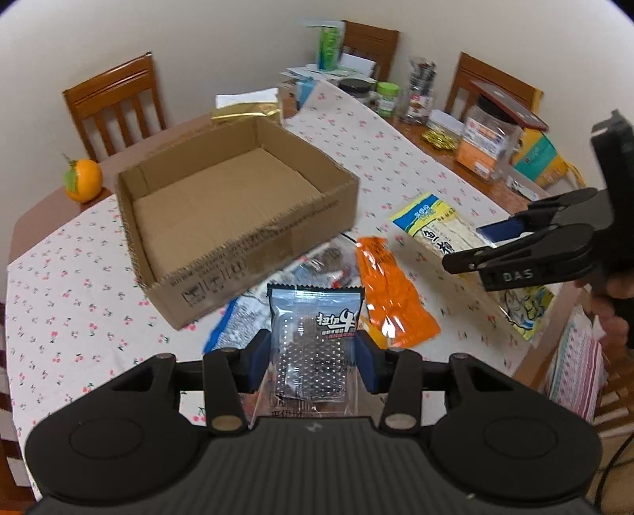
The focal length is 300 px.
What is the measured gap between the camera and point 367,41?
1.145m

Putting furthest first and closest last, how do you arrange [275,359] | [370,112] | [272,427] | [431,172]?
[370,112] → [431,172] → [275,359] → [272,427]

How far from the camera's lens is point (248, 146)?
0.465m

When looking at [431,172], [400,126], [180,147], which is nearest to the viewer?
[180,147]

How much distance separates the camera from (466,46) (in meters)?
0.822

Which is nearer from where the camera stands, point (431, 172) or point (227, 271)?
point (227, 271)

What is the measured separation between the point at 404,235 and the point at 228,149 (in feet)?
1.014

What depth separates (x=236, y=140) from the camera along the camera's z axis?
0.444 m

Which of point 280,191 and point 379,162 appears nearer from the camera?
point 280,191

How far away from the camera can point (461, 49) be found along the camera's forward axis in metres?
0.852

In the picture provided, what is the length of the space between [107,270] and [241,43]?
1242 millimetres

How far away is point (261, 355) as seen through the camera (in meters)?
0.117

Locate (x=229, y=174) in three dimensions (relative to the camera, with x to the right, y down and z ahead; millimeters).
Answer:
(-130, -142, 428)

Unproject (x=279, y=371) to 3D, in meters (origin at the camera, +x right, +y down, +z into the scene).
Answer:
(-0.016, 0.050, 0.133)

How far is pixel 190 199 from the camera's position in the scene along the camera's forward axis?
391 mm

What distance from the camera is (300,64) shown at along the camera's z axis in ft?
4.247

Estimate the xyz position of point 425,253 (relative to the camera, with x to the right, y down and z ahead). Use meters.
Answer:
(0.140, -0.016, 0.352)

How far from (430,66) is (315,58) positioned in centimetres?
112.0

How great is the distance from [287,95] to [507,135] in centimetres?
53.9

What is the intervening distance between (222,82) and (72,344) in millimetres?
1286

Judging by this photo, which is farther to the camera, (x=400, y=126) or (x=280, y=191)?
(x=400, y=126)

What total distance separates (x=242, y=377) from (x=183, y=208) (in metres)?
0.345

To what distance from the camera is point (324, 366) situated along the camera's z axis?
13.4 cm
